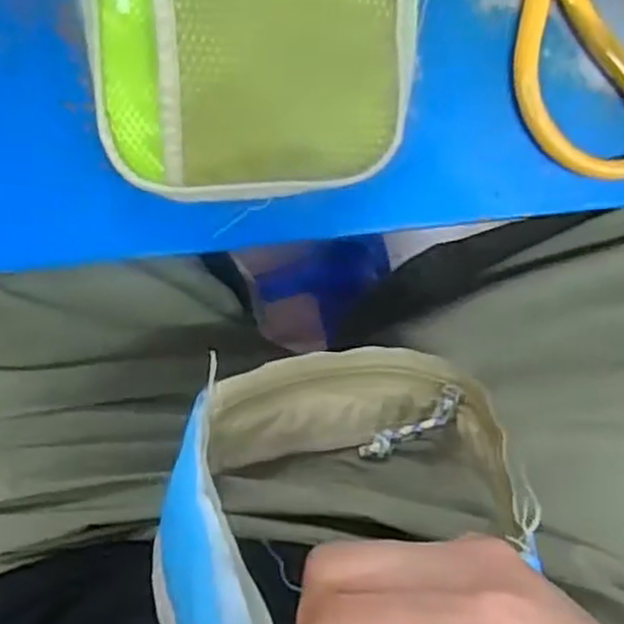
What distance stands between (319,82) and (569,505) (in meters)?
0.26

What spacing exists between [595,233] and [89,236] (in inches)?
11.63

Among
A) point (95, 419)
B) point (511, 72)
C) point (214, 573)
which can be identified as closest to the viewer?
point (214, 573)

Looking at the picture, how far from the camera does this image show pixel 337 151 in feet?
1.10

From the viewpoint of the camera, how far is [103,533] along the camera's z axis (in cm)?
37.4

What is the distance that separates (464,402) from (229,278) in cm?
43.7

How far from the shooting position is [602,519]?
421 mm

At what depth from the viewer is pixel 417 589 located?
0.22m

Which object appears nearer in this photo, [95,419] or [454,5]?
[454,5]

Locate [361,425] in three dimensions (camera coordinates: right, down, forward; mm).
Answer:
(25, 61, 418)

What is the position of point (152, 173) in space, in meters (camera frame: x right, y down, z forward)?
(-0.070, -0.060, 0.322)

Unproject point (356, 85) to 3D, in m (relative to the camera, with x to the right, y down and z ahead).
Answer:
(0.018, -0.099, 0.329)

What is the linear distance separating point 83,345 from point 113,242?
8.7 cm

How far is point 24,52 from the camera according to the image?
0.32 m

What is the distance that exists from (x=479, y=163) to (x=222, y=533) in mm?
195

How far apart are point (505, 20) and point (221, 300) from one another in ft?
0.72

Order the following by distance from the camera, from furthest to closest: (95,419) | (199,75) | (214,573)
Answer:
1. (95,419)
2. (199,75)
3. (214,573)

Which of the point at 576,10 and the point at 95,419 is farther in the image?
the point at 95,419

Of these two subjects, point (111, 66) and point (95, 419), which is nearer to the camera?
point (111, 66)

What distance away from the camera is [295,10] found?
1.039 ft

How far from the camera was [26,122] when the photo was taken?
1.081 feet

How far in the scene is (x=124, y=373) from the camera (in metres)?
0.42

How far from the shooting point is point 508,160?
1.148 feet
